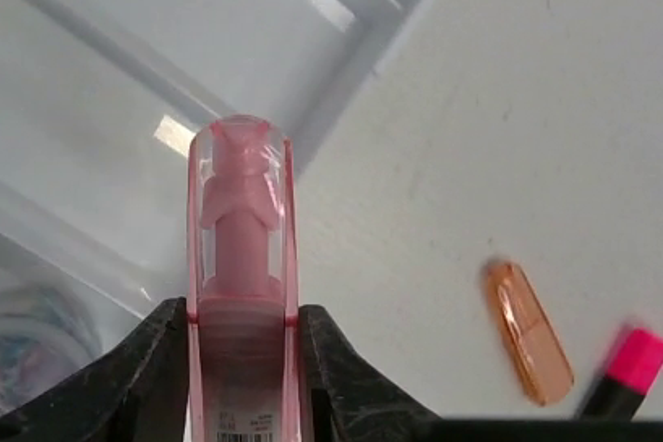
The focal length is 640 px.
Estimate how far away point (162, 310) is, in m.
0.136
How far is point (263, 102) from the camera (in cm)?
27.8
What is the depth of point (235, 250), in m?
0.131
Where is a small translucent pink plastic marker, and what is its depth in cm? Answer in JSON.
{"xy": [242, 216], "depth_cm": 12.9}
